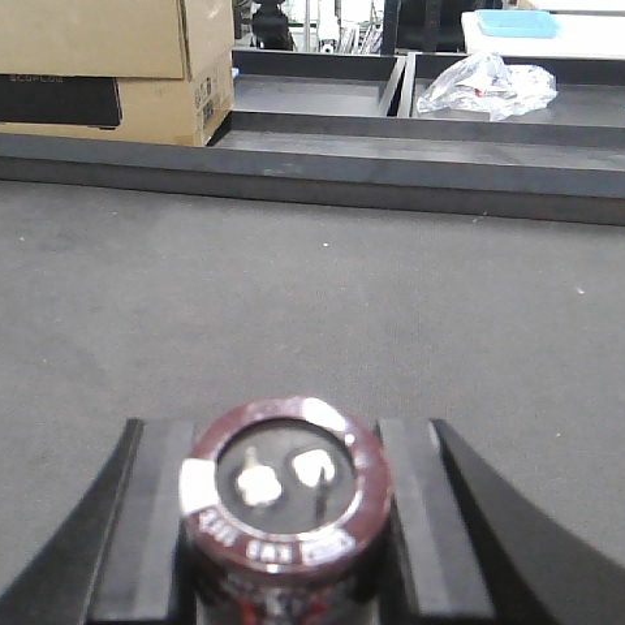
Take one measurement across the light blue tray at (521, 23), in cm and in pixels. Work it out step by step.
Physical span ≈ 25.3 cm
Endpoints: (478, 22), (557, 25)
Apparent span = √((557 − 478)² + (25 − 22)²) = 79 px
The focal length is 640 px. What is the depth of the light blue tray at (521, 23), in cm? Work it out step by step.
Depth = focal length × physical span / apparent span = 640 × 25.3 / 79 = 205.0 cm
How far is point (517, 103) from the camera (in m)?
1.489
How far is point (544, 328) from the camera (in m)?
0.689
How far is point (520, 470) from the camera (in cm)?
52.7
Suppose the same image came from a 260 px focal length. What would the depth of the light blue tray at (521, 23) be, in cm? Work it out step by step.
Depth = focal length × physical span / apparent span = 260 × 25.3 / 79 = 83.3 cm
